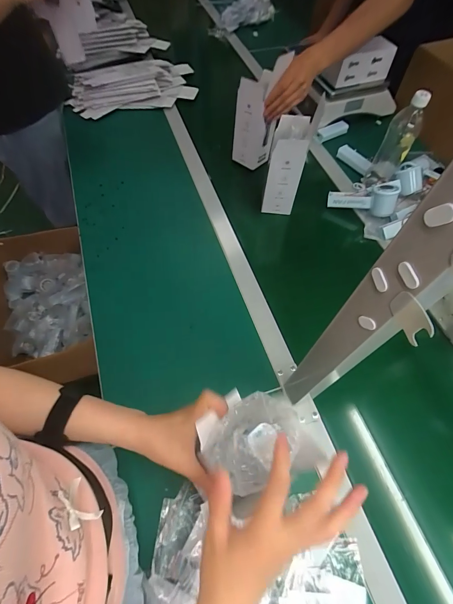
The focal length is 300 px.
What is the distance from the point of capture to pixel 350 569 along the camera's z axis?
41.2cm

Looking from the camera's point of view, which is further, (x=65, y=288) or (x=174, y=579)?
(x=65, y=288)

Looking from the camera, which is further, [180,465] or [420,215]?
[180,465]

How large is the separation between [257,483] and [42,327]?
4.012 feet

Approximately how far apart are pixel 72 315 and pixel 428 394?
1.234 meters

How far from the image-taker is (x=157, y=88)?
3.080 feet

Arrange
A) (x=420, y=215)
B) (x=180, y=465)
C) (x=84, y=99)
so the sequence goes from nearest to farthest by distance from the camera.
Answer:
(x=420, y=215)
(x=180, y=465)
(x=84, y=99)

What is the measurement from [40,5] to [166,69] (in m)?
0.390

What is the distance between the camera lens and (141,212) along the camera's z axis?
73.7cm

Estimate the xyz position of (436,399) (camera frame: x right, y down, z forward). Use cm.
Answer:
(51.8, 24.0, 74.9)

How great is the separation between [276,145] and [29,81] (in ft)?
2.590

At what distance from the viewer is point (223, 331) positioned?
0.612m

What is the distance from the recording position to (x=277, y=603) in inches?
14.93

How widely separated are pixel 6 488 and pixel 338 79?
1.032m

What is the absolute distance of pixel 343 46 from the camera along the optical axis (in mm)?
687

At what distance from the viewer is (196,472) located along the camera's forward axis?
322 millimetres

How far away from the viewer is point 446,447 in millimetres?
825

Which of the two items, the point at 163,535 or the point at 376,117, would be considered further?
the point at 376,117

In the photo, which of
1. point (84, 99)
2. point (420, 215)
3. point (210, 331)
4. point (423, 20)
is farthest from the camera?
point (84, 99)

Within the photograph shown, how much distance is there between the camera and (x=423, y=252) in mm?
178

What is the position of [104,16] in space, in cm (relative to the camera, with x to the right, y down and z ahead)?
(-47.5, -110.9, 118.0)

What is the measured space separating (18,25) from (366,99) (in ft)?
3.083

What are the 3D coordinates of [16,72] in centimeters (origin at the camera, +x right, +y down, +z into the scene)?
(-58.3, -63.7, 84.4)
